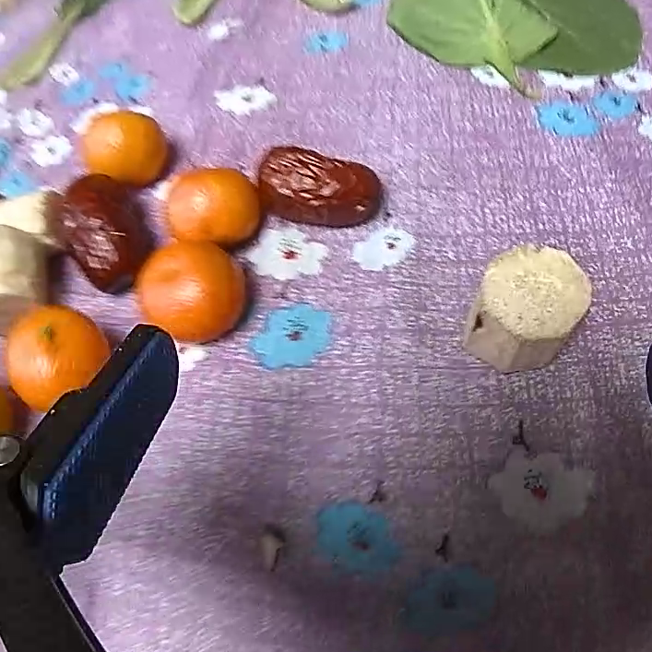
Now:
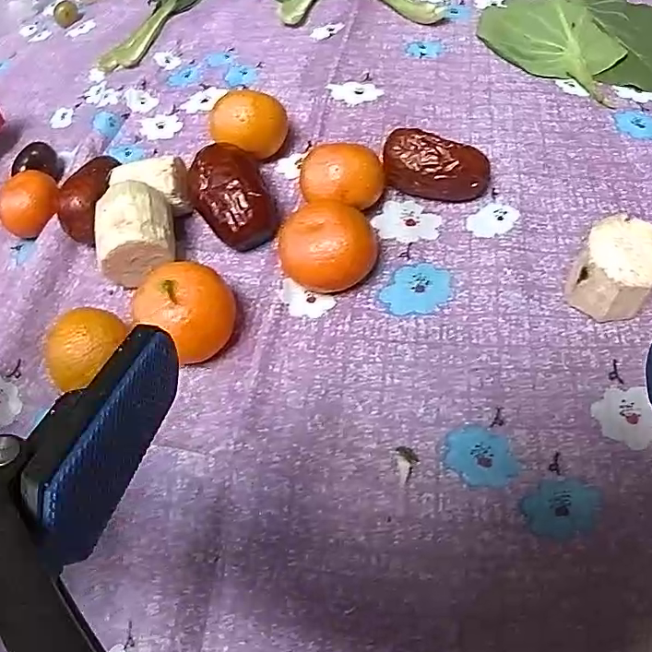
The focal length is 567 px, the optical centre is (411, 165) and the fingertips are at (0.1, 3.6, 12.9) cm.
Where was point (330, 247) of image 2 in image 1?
[186, 297]
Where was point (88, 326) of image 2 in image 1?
out of view
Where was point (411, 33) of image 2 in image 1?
[314, 25]
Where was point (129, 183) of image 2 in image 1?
out of view
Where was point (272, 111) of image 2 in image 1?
[145, 132]
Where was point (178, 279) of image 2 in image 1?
[55, 327]
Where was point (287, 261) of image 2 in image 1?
[147, 311]
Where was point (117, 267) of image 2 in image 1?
out of view
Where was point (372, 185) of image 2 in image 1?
[241, 217]
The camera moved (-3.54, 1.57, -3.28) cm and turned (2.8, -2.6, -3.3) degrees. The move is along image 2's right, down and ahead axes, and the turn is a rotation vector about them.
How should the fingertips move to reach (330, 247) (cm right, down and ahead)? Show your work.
In image 1: (186, 297)
Lens distortion: too large to triangulate
Depth by eye ≈ 19.2 cm
Right of the camera = (x − centre x) × depth ÷ focal length = (330 − 411) × 19.2 ÷ 567 = -2.7 cm
Down from the camera = (y − centre y) × depth ÷ focal length = (247 − 165) × 19.2 ÷ 567 = 2.8 cm
Offset = (right, down, depth) − fingertips = (-2.7, 2.8, 19.2) − (0.1, 3.6, 12.9) = (-2.8, -0.8, 6.3) cm
Between the fingers? no
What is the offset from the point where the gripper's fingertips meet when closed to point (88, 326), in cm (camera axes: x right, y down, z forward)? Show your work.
In image 1: out of view, so can't triangulate
Depth by eye ≈ 16.0 cm
Right of the camera ≈ -10.7 cm
Down from the camera ≈ 5.3 cm
Offset = (right, down, depth) − fingertips = (-10.7, 5.3, 16.0) − (0.1, 3.6, 12.9) = (-10.8, 1.7, 3.1) cm
Between the fingers? no
